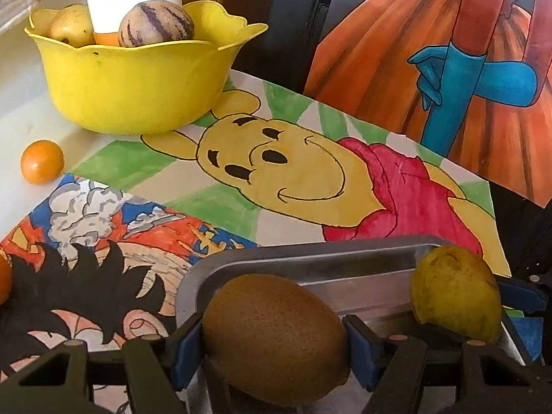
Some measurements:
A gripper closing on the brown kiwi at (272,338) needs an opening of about 2 inches.
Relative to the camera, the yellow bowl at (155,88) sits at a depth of 9 inches.
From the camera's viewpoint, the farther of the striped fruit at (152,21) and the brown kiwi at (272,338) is the striped fruit.
